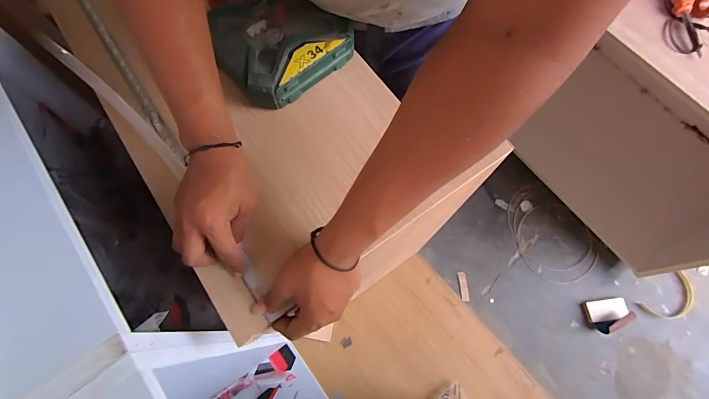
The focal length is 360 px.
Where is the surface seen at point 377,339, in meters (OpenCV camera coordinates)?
(0.066, 0.405, 1.040)

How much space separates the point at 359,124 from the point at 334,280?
0.21m

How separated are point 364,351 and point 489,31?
3.155 feet

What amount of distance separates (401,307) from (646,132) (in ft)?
3.68

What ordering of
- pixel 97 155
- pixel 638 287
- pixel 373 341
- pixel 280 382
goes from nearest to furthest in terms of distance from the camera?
pixel 97 155 < pixel 280 382 < pixel 373 341 < pixel 638 287

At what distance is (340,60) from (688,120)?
1.43 metres

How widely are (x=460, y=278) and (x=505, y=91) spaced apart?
1.02 meters

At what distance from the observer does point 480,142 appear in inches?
9.65

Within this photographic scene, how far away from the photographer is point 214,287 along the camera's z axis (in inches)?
15.66

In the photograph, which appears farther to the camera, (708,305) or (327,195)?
(708,305)

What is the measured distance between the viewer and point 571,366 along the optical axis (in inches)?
42.92

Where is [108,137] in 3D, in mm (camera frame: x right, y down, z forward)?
(-506, -127, 738)

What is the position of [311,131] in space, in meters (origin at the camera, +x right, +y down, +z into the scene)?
(-0.055, -0.086, 0.450)

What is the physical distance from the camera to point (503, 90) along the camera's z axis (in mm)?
225

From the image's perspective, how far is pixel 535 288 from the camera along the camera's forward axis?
1.15 m

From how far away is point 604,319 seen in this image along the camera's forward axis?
1.11m

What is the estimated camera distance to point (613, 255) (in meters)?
1.18

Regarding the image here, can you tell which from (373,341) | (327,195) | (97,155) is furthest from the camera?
(373,341)

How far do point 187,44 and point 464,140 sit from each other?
25.8cm

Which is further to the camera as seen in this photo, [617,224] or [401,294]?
[617,224]

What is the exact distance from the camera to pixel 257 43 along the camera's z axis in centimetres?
45.1

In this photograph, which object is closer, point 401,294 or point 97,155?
point 97,155

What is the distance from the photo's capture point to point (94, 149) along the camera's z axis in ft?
2.33
